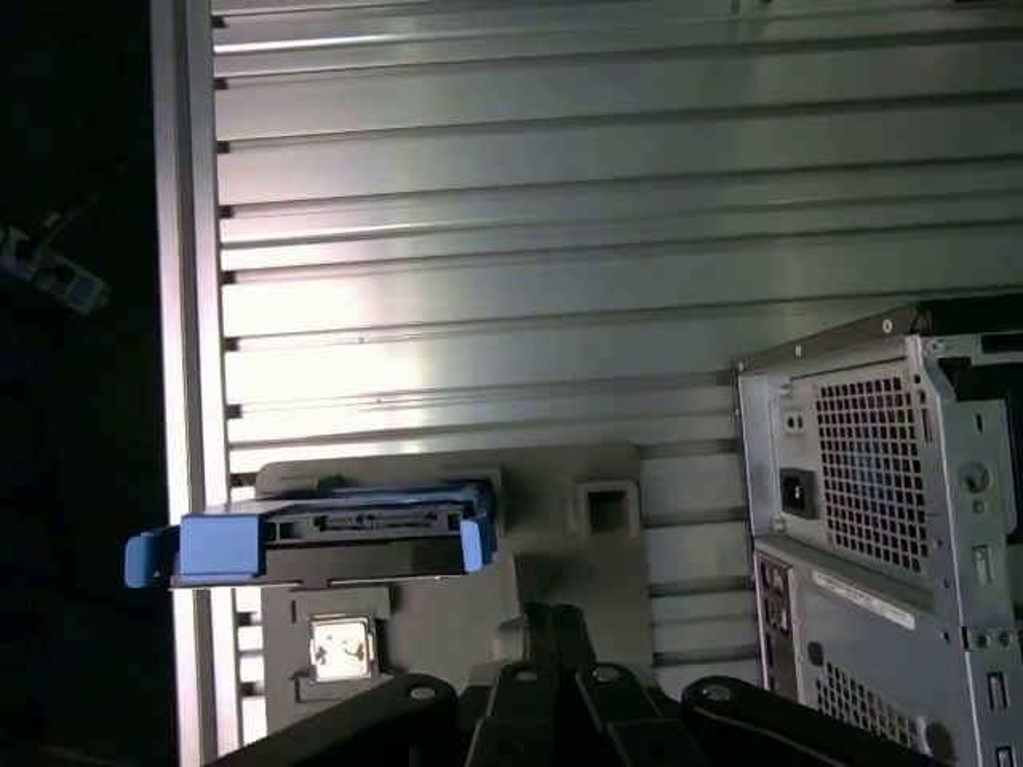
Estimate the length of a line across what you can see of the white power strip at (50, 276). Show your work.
Actual size ≈ 7.6 cm
Edge pixels: (42, 291), (62, 257)
Size in pixels = √((62 − 42)² + (291 − 257)²) = 39 px
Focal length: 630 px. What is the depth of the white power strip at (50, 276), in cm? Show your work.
Depth = focal length × actual size ÷ size in pixels = 630 × 7.6 ÷ 39 = 122.8 cm
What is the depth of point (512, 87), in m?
0.379
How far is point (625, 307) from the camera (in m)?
0.372
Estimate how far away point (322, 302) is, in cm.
37.1
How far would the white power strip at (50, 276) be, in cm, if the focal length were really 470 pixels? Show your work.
Depth = focal length × actual size ÷ size in pixels = 470 × 7.6 ÷ 39 = 91.6 cm
